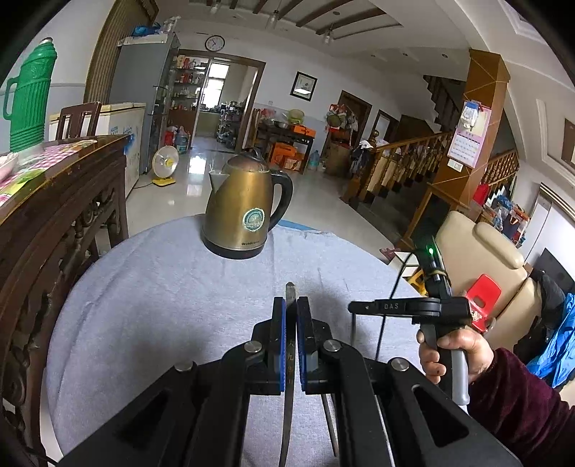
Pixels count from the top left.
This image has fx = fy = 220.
What's the z-distance of the brass electric kettle at [244, 208] from the camera? In centimeters, please. Format: JSON
Answer: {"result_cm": 44.4}
I'm trying to tell which is farther from the camera, the thin utensil at [353, 327] or the spot at [348, 107]. Format: JSON
Answer: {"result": "spot at [348, 107]"}
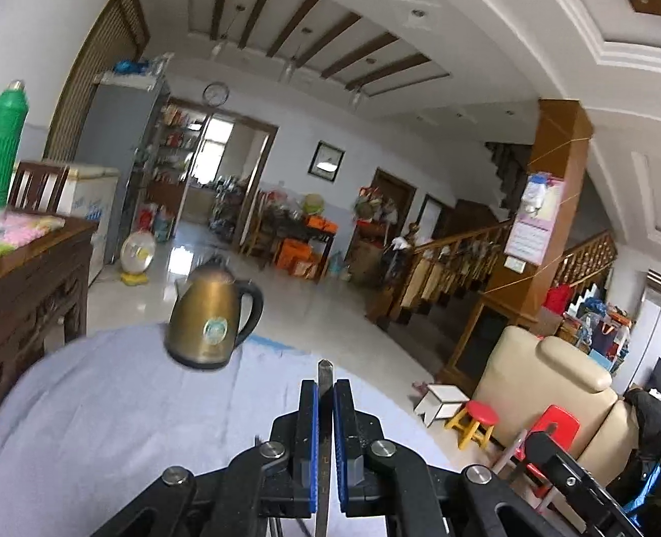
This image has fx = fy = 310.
What's the z-distance of the brass kettle at [212, 319] from the camera? In centimeters, please. Format: JSON
Answer: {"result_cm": 58.7}
I'm trying to tell which is farther from the camera, the beige armchair at [548, 397] or the grey cloth at [109, 417]. Format: JSON
Answer: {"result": "beige armchair"}
